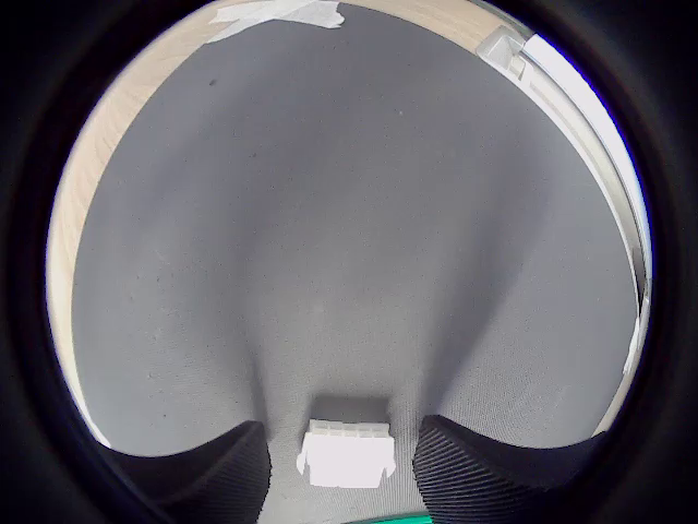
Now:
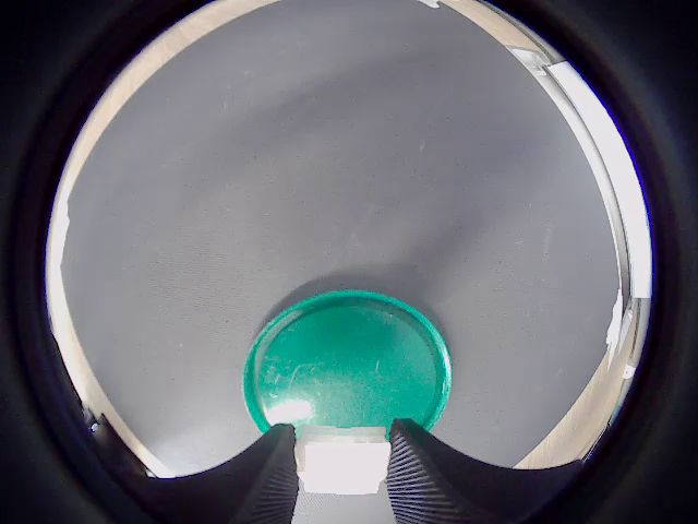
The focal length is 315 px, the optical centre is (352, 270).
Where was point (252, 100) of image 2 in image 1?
[184, 422]
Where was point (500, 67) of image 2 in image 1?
[490, 138]
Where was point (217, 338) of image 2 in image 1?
out of view
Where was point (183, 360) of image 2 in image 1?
out of view
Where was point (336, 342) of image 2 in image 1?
out of view
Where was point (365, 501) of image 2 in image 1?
out of view
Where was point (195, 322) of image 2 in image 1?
out of view
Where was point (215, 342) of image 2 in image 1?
out of view
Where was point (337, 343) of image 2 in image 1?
out of view
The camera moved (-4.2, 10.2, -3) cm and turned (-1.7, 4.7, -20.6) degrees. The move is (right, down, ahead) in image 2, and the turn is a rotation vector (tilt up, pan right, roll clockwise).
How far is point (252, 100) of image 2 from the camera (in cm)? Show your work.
Same point in image 1: (184, 422)
Lens distortion: too large to triangulate
Depth by eye ~ 10.6 cm
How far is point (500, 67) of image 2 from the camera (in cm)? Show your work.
Same point in image 1: (490, 138)
Lens distortion: too large to triangulate
Depth by eye ~ 11.7 cm
